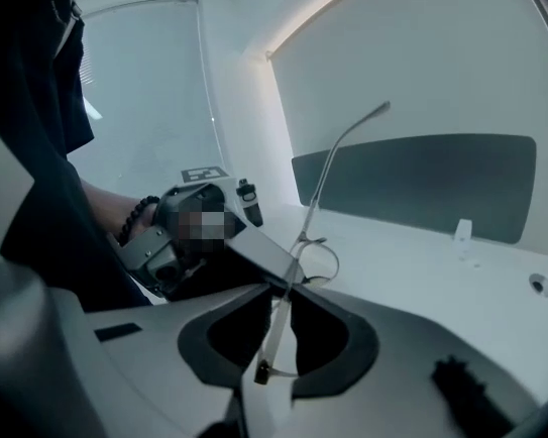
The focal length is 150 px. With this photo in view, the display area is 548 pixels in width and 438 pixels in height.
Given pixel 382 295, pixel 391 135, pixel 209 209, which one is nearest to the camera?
pixel 209 209

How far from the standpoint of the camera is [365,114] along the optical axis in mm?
451

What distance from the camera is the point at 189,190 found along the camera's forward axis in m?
0.135

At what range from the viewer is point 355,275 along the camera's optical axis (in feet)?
0.941

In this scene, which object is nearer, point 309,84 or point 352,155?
point 352,155

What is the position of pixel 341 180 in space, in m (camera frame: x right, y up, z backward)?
(0.237, 0.135, -0.492)

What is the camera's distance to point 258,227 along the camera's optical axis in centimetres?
68.9

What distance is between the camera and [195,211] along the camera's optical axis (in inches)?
4.94

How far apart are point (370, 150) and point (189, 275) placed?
1.578 feet

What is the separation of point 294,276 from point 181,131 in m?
0.900

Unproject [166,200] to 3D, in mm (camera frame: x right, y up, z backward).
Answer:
(-96, 15, -119)

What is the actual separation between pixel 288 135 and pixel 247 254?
3.151ft

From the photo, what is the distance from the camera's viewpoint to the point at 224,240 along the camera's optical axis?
116 millimetres

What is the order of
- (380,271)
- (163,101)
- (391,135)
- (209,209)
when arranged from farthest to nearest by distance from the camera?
(163,101) → (391,135) → (380,271) → (209,209)

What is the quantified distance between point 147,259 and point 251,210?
559 millimetres

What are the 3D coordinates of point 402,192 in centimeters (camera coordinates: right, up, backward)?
(34.3, 6.6, -32.6)

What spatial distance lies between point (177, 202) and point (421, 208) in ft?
1.622

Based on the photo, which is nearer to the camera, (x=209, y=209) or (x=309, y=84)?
(x=209, y=209)

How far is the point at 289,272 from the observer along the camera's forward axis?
4.40 inches

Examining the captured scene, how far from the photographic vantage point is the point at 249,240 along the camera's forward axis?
0.393 feet

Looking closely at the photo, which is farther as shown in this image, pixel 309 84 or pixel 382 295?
pixel 309 84

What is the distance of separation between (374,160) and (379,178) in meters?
0.052

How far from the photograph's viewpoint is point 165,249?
10.9cm
